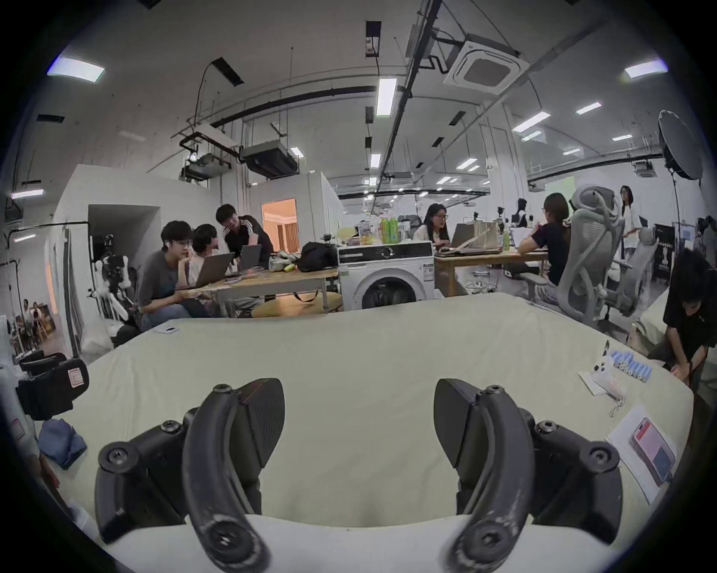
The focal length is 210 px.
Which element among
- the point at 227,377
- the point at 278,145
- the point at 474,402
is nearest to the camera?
the point at 474,402

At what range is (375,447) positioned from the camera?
0.880 ft

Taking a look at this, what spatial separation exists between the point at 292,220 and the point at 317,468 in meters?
6.496

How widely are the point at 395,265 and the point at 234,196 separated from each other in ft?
19.262

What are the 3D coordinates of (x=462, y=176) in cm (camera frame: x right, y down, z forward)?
(396.7, -420.4, 674.3)

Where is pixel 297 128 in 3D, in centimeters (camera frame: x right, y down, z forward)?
(-198.4, -511.1, 545.0)

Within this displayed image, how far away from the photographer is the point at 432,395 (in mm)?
368

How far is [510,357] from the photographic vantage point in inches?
16.86

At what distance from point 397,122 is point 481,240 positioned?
14.240 ft

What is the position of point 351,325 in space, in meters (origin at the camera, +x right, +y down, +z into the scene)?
(-0.026, 0.146, 0.793)

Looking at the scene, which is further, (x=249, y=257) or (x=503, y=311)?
(x=249, y=257)

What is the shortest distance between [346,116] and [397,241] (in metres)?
6.564

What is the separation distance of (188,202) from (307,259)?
17.275 ft

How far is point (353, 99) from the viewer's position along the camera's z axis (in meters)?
4.482

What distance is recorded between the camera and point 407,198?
7.386 metres

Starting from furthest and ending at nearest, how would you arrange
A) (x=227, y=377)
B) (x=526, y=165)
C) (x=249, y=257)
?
1. (x=526, y=165)
2. (x=249, y=257)
3. (x=227, y=377)

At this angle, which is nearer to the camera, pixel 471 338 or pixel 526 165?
pixel 471 338

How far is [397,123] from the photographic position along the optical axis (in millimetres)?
3913

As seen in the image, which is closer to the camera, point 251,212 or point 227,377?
point 227,377

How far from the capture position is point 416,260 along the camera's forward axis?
1.237m

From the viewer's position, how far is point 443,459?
0.224 m

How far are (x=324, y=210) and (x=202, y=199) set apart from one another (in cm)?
356.5

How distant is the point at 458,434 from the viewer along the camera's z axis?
62 millimetres
